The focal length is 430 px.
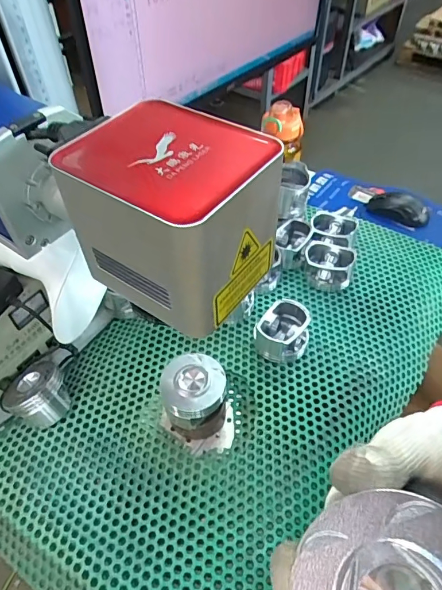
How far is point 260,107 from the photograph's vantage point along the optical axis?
6.430 feet

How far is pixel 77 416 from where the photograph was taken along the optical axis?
1.796ft

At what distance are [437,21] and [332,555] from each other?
290.6 cm

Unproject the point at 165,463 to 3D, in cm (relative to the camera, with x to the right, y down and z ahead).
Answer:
(-6.5, 19.6, 50.6)

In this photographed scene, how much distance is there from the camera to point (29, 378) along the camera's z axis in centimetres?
54.5

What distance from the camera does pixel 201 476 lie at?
1.619 feet

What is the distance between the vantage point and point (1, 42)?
42.5cm

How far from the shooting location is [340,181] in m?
0.882

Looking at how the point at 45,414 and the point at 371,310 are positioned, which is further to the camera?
the point at 371,310

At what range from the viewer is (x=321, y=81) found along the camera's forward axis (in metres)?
2.139

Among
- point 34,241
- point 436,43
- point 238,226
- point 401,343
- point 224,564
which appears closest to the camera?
point 238,226

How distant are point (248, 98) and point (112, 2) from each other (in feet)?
5.135

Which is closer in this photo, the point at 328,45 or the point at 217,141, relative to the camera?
the point at 217,141

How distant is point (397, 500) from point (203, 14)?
1.157m

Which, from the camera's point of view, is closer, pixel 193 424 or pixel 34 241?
pixel 34 241

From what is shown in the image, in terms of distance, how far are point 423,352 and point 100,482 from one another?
1.544 ft

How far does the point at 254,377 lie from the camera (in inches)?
22.67

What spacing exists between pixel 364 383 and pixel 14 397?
44.6cm

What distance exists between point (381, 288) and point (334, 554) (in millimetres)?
565

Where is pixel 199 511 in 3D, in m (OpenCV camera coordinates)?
(-0.023, 0.235, 0.471)

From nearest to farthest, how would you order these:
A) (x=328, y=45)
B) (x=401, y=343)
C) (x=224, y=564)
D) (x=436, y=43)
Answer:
(x=224, y=564) → (x=401, y=343) → (x=328, y=45) → (x=436, y=43)

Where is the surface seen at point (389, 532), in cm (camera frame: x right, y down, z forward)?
(6.2, 8.7, 15.9)

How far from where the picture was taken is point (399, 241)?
0.759 meters
